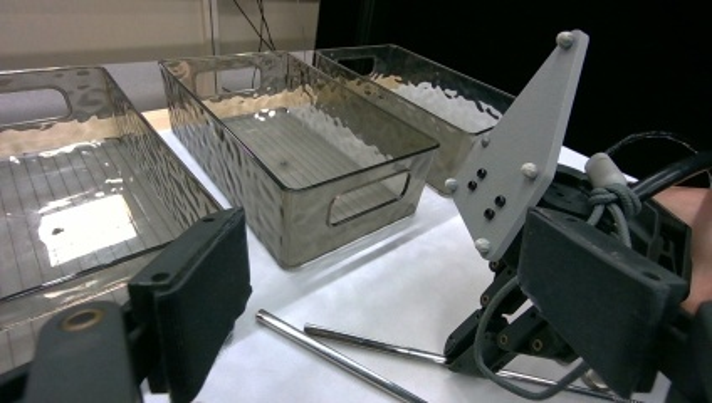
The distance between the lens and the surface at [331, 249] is 293 mm.
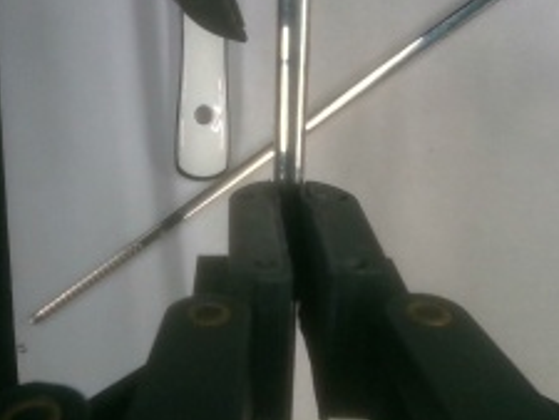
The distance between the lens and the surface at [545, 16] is 202 mm.
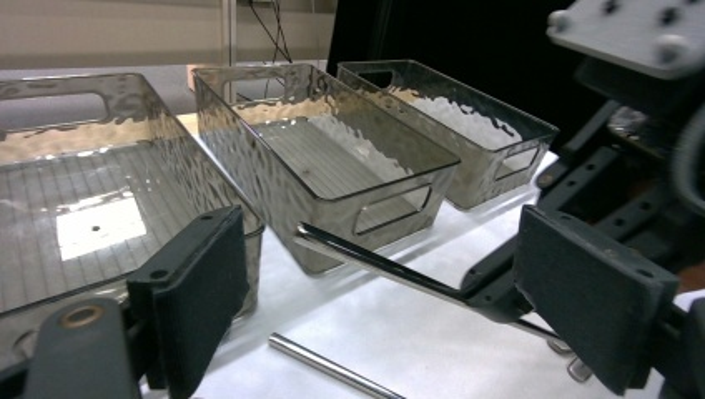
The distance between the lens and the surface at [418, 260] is 320 mm.
